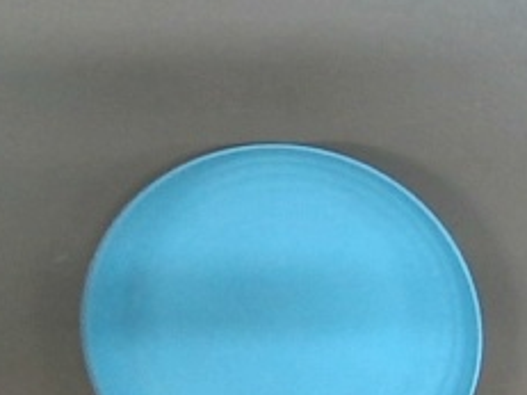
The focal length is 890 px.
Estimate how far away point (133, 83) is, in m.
0.42
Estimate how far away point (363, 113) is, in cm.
42.7
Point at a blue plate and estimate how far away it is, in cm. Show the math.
Pixel: (281, 316)
Endpoints: (83, 329), (480, 329)
Span in pixels = 480 - 83 = 397 px
True span ~ 20.2 cm
Depth = focal length * true span / span in pixels = 890 * 20.2 / 397 = 45.3 cm
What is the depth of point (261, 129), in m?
0.43
